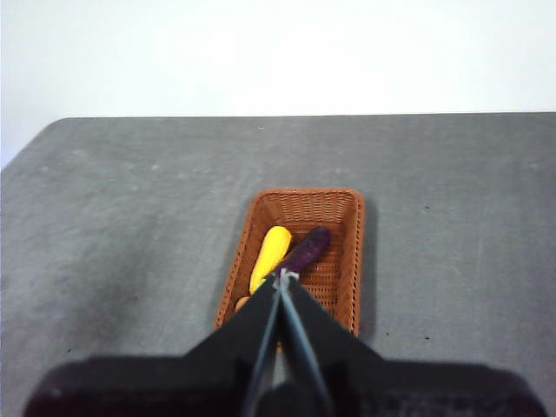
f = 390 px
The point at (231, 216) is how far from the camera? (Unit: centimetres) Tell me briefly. Roughly 74 centimetres.
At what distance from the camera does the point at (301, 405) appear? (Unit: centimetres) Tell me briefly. 9 centimetres, roughly.
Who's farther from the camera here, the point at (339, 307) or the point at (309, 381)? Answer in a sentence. The point at (339, 307) is more distant.
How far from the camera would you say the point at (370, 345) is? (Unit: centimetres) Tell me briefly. Maybe 55 centimetres.
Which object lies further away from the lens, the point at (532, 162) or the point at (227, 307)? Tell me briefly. Probably the point at (532, 162).
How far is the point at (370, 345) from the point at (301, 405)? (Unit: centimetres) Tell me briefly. Approximately 49 centimetres.
